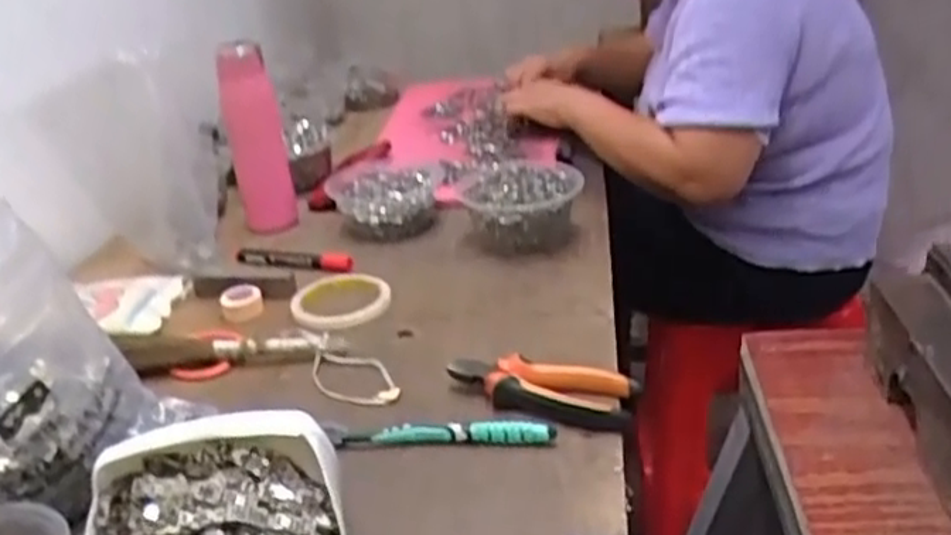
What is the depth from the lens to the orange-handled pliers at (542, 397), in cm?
69.3
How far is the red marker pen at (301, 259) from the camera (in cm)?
96.6
